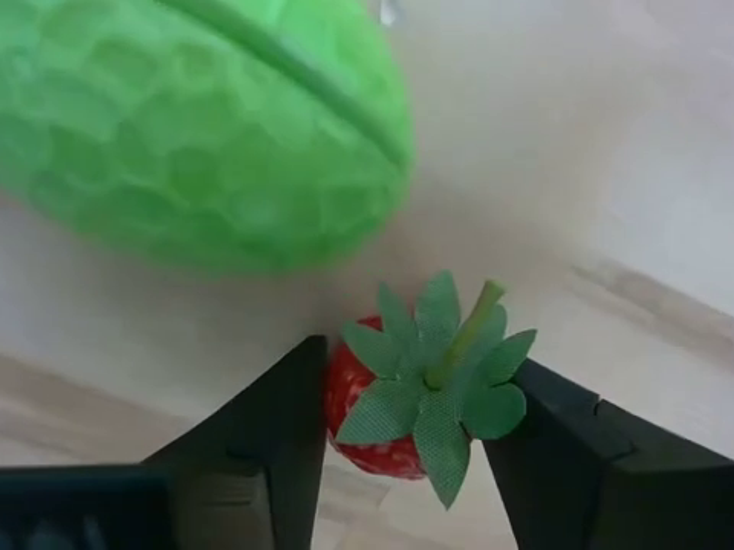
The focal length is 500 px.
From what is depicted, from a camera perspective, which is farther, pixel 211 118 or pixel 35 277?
pixel 35 277

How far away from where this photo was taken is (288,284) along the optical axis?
108 millimetres

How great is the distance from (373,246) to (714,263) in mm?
80

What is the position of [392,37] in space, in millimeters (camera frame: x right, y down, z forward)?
(5, -45, 93)

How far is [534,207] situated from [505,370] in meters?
0.038

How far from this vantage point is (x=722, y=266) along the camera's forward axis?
0.115 m

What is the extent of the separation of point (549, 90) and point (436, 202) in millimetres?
31

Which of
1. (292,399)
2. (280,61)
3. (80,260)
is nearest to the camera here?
(280,61)

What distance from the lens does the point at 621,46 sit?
97 millimetres

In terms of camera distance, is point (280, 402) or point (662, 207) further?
point (662, 207)

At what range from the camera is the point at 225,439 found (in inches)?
2.45

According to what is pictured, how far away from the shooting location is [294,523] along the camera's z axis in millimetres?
71

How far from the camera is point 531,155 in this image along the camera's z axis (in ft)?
0.338

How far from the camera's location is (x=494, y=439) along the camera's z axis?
8.9 cm

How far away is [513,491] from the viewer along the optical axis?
0.085m

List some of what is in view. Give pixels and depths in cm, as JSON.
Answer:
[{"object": "green leaf cap", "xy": [436, 381], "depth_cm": 8.9}, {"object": "strawberry", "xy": [404, 405], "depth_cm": 8.9}]

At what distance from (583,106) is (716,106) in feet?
0.095

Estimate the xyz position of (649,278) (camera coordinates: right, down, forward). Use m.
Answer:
(0.065, 0.001, 0.115)
